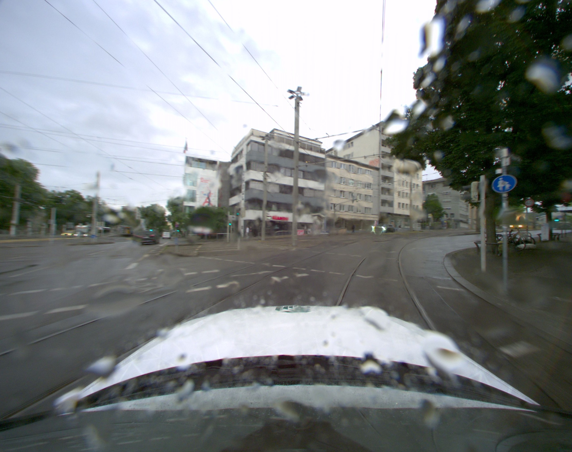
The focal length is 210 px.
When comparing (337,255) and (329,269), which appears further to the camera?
(337,255)

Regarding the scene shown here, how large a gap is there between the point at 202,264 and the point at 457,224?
89181mm

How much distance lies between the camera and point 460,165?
1176 centimetres

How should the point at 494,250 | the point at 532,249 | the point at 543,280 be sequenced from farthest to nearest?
the point at 532,249
the point at 494,250
the point at 543,280

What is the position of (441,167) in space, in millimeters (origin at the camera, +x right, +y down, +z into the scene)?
(7746, -2880, 10965)

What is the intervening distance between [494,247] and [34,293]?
1665 cm

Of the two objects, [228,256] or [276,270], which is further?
[228,256]

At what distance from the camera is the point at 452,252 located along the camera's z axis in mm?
10504

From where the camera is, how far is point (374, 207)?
4800cm

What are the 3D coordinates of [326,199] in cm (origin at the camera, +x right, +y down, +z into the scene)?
(709, -485, 4116)

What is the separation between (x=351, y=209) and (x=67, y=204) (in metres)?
89.1

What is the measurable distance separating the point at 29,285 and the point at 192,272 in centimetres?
418

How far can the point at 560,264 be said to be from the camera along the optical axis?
285 inches

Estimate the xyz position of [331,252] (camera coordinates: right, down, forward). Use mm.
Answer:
(2283, 1513, 11682)

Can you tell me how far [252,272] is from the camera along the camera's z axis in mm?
7163

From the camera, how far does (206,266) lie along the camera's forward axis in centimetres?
820

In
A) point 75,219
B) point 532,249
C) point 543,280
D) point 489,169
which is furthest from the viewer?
point 75,219

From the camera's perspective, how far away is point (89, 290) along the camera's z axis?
538 cm

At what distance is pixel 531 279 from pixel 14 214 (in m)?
95.3

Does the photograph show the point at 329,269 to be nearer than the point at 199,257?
Yes

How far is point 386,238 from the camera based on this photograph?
21293 mm

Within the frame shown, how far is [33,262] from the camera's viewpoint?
33.4ft

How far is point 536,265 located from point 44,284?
1525 centimetres
